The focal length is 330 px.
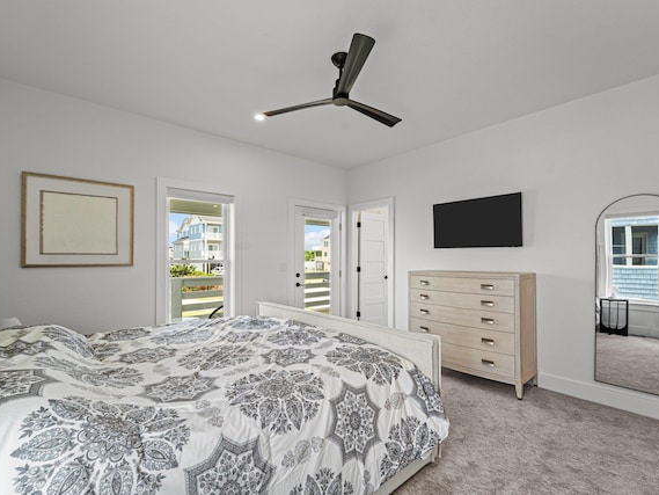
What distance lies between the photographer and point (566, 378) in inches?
118

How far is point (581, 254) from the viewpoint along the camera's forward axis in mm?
2950

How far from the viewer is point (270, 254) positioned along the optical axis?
4.13 metres

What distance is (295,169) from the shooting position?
4429 millimetres

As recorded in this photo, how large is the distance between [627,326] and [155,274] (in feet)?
13.8

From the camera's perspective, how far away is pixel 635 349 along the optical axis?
2690 mm

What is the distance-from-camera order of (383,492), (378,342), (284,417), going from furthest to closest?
(378,342)
(383,492)
(284,417)

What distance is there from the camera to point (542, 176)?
3.17m

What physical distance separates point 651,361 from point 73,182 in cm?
495

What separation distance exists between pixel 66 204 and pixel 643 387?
16.1 ft

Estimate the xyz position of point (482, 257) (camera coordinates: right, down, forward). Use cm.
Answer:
(167, 11, 360)

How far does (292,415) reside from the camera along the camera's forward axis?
49.8 inches

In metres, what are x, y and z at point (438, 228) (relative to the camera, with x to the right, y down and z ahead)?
(1.30, -0.22, 3.94)

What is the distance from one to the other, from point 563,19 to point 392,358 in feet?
7.18

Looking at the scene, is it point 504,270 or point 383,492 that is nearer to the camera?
point 383,492

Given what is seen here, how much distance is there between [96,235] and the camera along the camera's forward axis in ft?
9.37

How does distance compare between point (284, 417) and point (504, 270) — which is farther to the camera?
point (504, 270)

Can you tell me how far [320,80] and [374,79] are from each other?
1.38 ft

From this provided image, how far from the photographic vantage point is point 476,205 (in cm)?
360

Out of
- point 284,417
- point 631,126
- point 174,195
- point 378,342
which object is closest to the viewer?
point 284,417

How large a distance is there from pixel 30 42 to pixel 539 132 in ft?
13.5

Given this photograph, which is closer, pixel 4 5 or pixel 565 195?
pixel 4 5

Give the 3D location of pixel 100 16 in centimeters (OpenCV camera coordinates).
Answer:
(-133, -133, 186)
